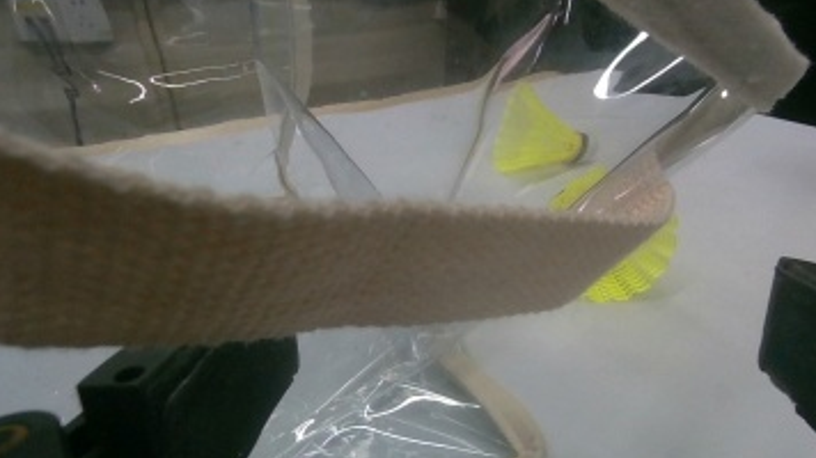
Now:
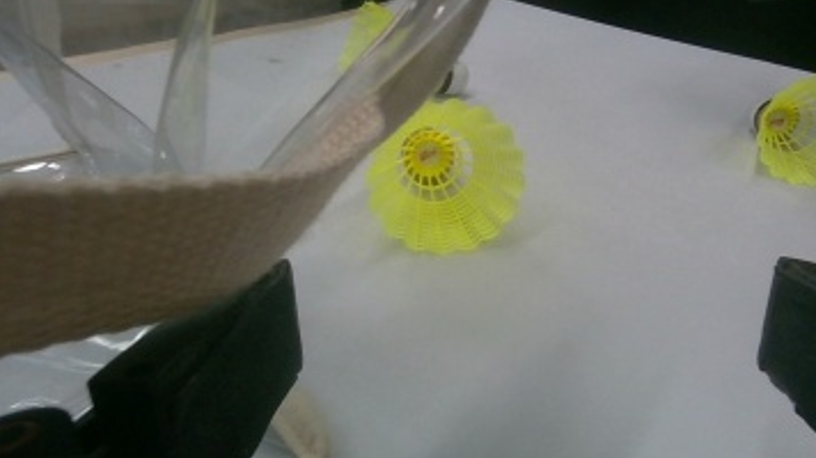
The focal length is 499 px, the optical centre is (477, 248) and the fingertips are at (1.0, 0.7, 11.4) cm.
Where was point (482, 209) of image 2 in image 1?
[632, 265]
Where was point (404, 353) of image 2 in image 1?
[584, 381]
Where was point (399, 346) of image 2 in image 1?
[579, 375]
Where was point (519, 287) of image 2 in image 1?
[671, 335]
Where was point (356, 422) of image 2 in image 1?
[556, 432]
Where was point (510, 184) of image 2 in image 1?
[663, 245]
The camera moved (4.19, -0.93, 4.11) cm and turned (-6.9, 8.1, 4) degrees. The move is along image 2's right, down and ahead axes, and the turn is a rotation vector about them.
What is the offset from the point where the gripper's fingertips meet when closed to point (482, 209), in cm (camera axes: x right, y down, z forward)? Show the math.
In image 1: (632, 265)
Lens distortion: small
Without the rotation = (632, 265) rotated by (6.9, -8.1, -4) degrees = (557, 197)
Parallax in x = 557 − 482 = 75 px
Pixels from centre = 557 − 477 = 80 px
Depth = (focal length × move right − pixels from centre × move ahead) / parallax = (499 × 4.19 − 80 × 4.11) / 75 = (2090.81 − 328.8) / 75 = 1762.01 / 75 = 23.5 cm
Right of the camera = (x − centre x) × depth / focal length = (482 − 477) × 23.5 / 499 = 0.2 cm
Down from the camera = (y − centre y) × depth / focal length = (209 − 248) × 23.5 / 499 = -1.8 cm
Offset = (right, down, depth) − fingertips = (0.2, -1.8, 23.5) − (1.0, 0.7, 11.4) = (-0.8, -2.5, 12.1) cm
Would the fingertips close on that exact spot? no
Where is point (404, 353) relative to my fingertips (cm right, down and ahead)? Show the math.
In image 1: (584, 381)
Lens distortion: small
Without the rotation = (584, 381) rotated by (6.9, -8.1, -4) degrees = (517, 311)
Parallax in x = 517 − 404 = 113 px
Pixels from centre = 517 − 477 = 40 px
Depth = (focal length × move right − pixels from centre × move ahead) / parallax = (499 × 4.19 − 40 × 4.11) / 113 = (2090.81 − 164.4) / 113 = 1926.41 / 113 = 17.0 cm
Right of the camera = (x − centre x) × depth / focal length = (404 − 477) × 17.0 / 499 = -2.5 cm
Down from the camera = (y − centre y) × depth / focal length = (353 − 248) × 17.0 / 499 = 3.6 cm
Offset = (right, down, depth) − fingertips = (-2.5, 3.6, 17.0) − (1.0, 0.7, 11.4) = (-3.5, 2.9, 5.6) cm
Would the fingertips close on that exact spot? no
